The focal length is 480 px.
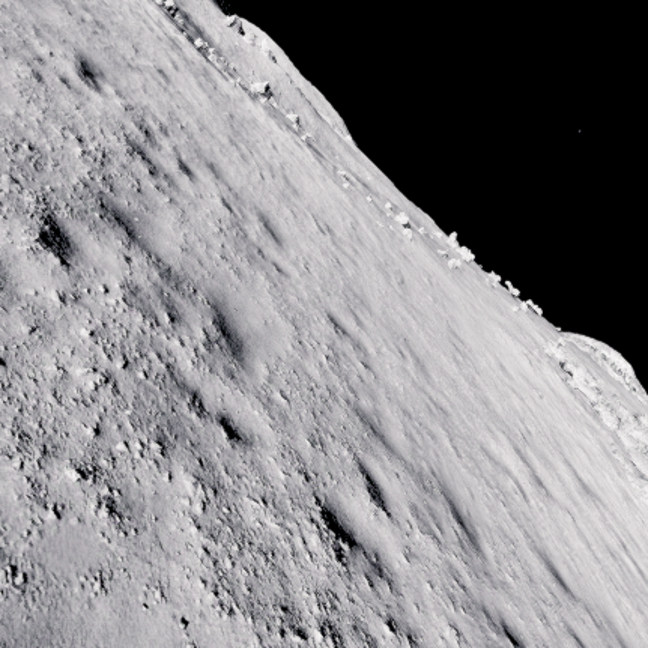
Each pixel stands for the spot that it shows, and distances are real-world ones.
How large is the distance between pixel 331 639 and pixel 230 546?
1024mm

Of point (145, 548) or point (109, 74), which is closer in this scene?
point (145, 548)

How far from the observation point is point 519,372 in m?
16.2

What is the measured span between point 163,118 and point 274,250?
135 inches

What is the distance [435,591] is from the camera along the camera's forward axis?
5122mm

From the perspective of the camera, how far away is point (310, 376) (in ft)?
20.6

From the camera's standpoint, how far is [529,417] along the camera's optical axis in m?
13.6

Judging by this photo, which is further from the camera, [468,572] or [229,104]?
[229,104]

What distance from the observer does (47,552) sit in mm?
2577

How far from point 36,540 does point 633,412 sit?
25973mm

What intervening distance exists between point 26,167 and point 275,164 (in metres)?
9.32

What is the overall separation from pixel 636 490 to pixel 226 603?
1651 cm

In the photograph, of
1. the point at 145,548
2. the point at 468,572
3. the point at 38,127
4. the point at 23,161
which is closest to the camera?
the point at 145,548

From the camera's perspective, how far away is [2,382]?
2.99m

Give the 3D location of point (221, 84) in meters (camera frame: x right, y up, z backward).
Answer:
(-3.54, 8.37, -16.26)

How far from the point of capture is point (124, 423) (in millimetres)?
3514

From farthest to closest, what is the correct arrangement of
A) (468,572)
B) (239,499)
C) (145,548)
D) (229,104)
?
(229,104) → (468,572) → (239,499) → (145,548)

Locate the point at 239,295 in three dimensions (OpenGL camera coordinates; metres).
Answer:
(-1.09, 0.40, -6.33)

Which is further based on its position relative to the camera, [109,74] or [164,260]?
[109,74]

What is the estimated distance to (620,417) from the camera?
1947 cm

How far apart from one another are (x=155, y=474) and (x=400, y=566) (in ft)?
9.22

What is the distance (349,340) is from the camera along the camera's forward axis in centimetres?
821

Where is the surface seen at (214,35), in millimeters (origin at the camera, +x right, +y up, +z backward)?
(-16963, 45007, -71952)
